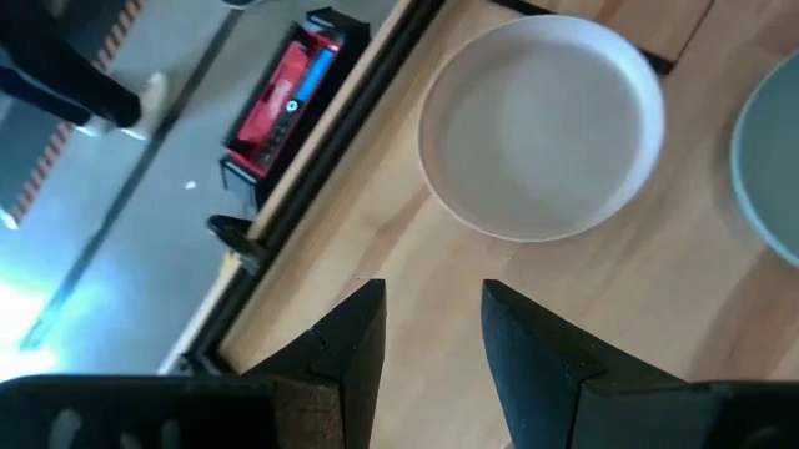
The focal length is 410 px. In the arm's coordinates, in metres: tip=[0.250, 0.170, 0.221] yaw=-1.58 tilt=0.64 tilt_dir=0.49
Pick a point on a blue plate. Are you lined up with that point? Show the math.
Blue plate: pixel (764, 161)
Going straight down, the gripper lands at: (516, 307)
Offset right in the image ~ 0.173 m
Offset up in the image ~ 0.096 m
Image right, in the arm's axes = (cos(yaw), sin(yaw)) = (cos(-1.58), sin(-1.58)) = (-0.009, -1.000)
Image up, in the arm's axes = (-sin(yaw), cos(yaw)) = (1.000, -0.009)
Move = offset right * image right + offset up * image up = 0.173 * (-0.009, -1.000) + 0.096 * (1.000, -0.009) = (0.094, -0.174) m
New position = tip + move = (0.250, 0.170) + (0.094, -0.174) = (0.344, -0.004) m
Distance to move = sqrt(0.094**2 + (-0.174)**2) = 0.198 m
Lined up (within 0.02 m)? 0.198 >= 0.02, so no
